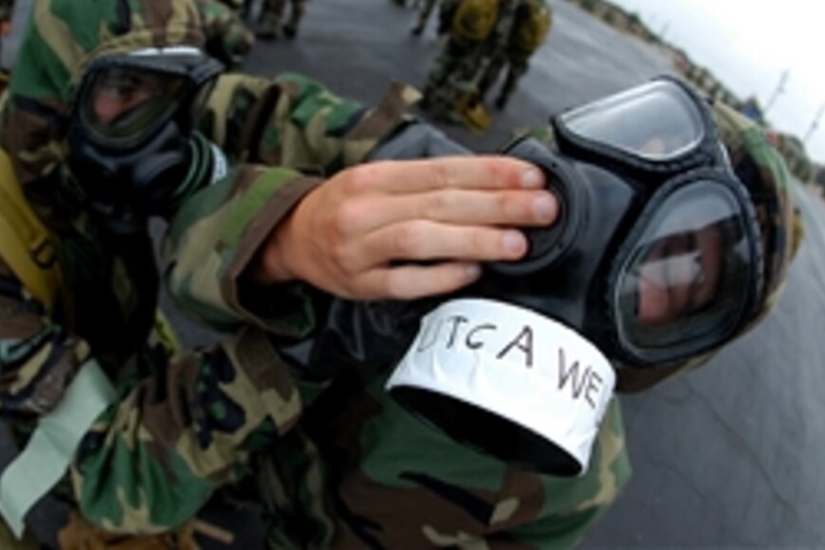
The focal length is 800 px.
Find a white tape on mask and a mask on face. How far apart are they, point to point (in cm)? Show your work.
White tape on mask: at (514, 368), depth ≈ 43.4 cm
Mask on face: at (581, 286), depth ≈ 44.8 cm
Gap in the image plane ≈ 5.9 cm
Depth gap = 44.8 − 43.4 = 1.4 cm
Straight-line distance = √(gap in the image plane² + depth gap²) = √(5.9² + 1.4²) = 6.1 cm
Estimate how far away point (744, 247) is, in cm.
47.5
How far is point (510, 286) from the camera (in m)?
0.45
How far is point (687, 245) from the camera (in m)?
0.46
